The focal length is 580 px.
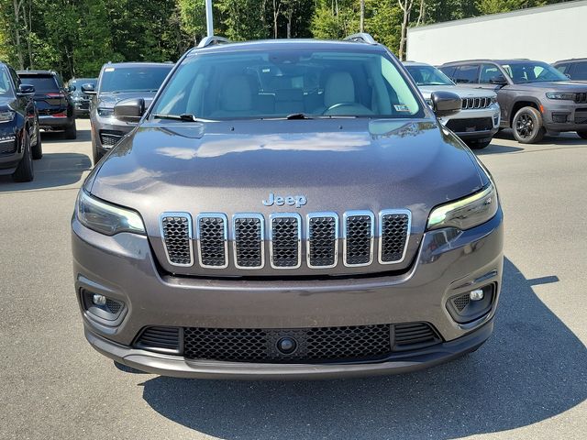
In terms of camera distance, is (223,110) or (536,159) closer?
(223,110)

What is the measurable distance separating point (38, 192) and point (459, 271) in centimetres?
715

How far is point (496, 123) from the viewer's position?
11.5m

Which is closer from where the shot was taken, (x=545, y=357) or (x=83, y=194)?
(x=83, y=194)

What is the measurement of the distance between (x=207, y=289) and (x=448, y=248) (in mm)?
996

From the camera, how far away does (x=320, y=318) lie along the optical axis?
2.29m

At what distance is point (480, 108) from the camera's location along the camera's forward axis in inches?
443

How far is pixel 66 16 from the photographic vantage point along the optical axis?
42.3 meters

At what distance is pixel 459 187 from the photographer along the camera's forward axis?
2516 mm

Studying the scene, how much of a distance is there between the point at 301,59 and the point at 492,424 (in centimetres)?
262

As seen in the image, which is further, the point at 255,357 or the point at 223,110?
the point at 223,110

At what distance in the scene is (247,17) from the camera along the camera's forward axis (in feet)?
167

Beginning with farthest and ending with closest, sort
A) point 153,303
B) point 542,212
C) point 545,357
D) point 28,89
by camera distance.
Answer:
point 28,89
point 542,212
point 545,357
point 153,303

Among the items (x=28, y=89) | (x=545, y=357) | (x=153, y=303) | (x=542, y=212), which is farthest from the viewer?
(x=28, y=89)

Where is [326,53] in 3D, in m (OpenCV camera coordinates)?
(0.23, -1.17, 4.08)

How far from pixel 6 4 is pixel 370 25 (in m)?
29.2

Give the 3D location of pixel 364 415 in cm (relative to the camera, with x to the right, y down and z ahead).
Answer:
(33, 90, 266)

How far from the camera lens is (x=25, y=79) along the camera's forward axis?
14.8 meters

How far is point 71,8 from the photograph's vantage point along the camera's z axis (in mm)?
42844

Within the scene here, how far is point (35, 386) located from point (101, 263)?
976mm

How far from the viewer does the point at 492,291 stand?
8.53ft

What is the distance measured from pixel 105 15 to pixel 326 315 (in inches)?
1866

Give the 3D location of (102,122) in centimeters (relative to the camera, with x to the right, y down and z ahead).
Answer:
(-296, -151, 899)
